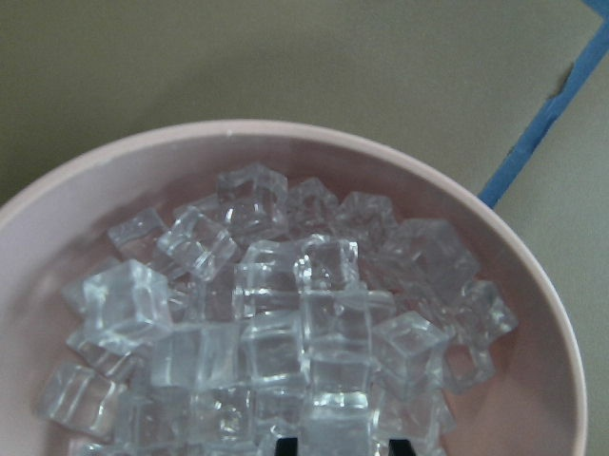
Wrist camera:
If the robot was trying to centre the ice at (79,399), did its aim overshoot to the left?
no
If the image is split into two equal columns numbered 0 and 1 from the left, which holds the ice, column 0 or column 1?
column 0
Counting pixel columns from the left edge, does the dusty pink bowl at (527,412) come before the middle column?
no
